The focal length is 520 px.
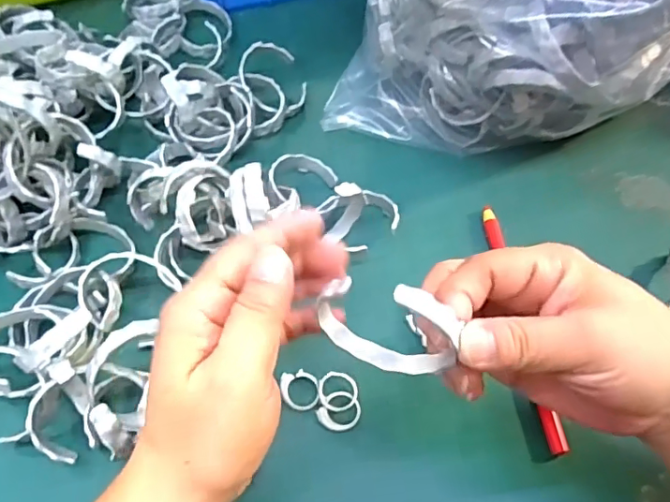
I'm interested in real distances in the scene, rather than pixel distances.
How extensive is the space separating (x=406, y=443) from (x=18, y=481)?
21.2 cm

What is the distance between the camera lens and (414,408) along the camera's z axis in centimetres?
30.8

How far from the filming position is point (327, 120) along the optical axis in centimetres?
42.1

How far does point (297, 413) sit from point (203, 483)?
11.3cm

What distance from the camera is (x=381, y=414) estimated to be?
0.996 feet

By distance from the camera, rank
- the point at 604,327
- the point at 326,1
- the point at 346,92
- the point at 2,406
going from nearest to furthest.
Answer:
the point at 604,327
the point at 2,406
the point at 346,92
the point at 326,1

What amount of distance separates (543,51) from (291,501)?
0.944 feet

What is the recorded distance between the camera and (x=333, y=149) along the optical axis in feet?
1.364

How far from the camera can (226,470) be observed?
0.186m

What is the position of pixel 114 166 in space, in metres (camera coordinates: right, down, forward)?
(-0.153, -0.059, 0.353)

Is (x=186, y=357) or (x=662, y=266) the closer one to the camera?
(x=186, y=357)

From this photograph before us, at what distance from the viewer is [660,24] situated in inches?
12.35

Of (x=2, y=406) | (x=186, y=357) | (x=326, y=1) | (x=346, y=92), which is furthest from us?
(x=326, y=1)

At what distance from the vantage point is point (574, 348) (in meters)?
0.208

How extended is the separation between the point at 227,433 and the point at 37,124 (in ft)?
0.806

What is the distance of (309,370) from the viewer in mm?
310

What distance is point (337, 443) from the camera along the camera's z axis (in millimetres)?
292

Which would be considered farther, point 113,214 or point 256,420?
point 113,214

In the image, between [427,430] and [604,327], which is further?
[427,430]

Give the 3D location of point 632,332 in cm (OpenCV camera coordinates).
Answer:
(11.3, 3.1, 20.8)

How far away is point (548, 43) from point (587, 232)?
13.8 centimetres

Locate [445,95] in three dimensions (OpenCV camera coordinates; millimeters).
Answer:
(79, -112, 382)

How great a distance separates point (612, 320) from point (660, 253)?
19.4cm
